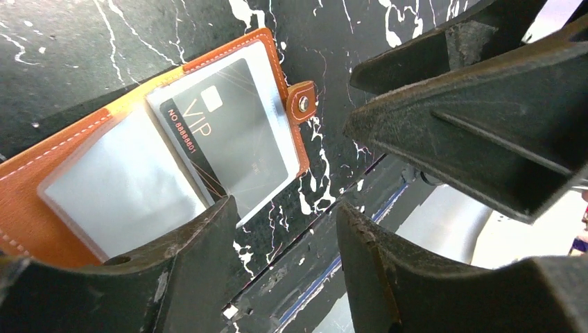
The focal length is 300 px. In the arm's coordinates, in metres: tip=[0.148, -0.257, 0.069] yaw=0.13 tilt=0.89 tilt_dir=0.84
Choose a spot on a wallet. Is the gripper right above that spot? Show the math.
Wallet: at (37, 236)
Where the gripper would land: (236, 181)
Offset right in the picture ≈ -0.094 m
Offset up in the picture ≈ 0.001 m
Picture right, in the arm's axes = (cos(yaw), sin(yaw)) = (cos(0.13), sin(0.13)) = (0.992, 0.130)
Picture up, in the arm's axes = (-sin(yaw), cos(yaw)) = (-0.130, 0.992)
Move = offset right × picture right + offset up × picture up = -0.094 × (0.992, 0.130) + 0.001 × (-0.130, 0.992) = (-0.093, -0.011) m
Target = tip + move = (0.148, -0.257) + (-0.093, -0.011) = (0.055, -0.268) m
Distance to move = √((-0.093)² + (-0.011)²) = 0.094 m
Lined up (within 0.02 m)? 0.094 ≥ 0.02, so no
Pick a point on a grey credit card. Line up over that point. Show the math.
Grey credit card: at (215, 116)
Where the gripper would land: (236, 181)
Offset right in the picture ≈ -0.011 m
Offset up in the picture ≈ 0.040 m
Picture right, in the arm's axes = (cos(yaw), sin(yaw)) = (cos(0.13), sin(0.13)) = (0.992, 0.130)
Picture up, in the arm's axes = (-sin(yaw), cos(yaw)) = (-0.130, 0.992)
Move = offset right × picture right + offset up × picture up = -0.011 × (0.992, 0.130) + 0.040 × (-0.130, 0.992) = (-0.016, 0.038) m
Target = tip + move = (0.148, -0.257) + (-0.016, 0.038) = (0.132, -0.219) m
Distance to move = √((-0.016)² + 0.038²) = 0.041 m
Lined up before the move (within 0.02 m)? 0.041 ≥ 0.02, so no
